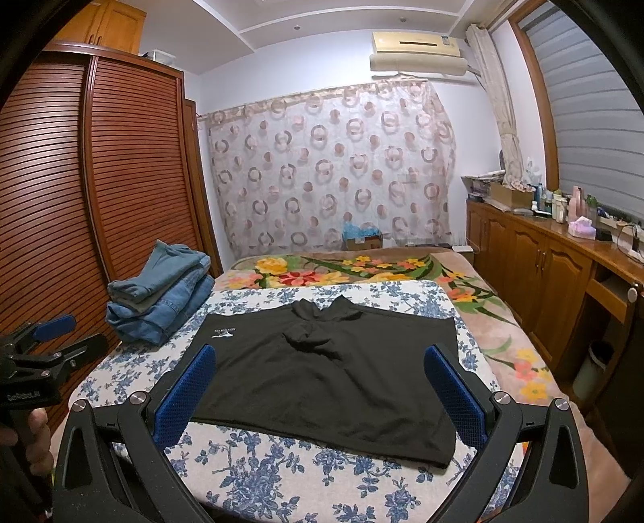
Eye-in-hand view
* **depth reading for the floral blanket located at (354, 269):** 1328 mm
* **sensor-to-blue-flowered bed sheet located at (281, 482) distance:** 159 mm
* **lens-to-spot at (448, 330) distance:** 327 mm
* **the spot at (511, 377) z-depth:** 471 mm
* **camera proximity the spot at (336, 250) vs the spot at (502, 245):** the spot at (502, 245)
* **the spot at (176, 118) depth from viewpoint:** 1137 mm
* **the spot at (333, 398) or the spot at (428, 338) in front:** the spot at (333, 398)
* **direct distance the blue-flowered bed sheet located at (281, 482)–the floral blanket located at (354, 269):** 1208 mm
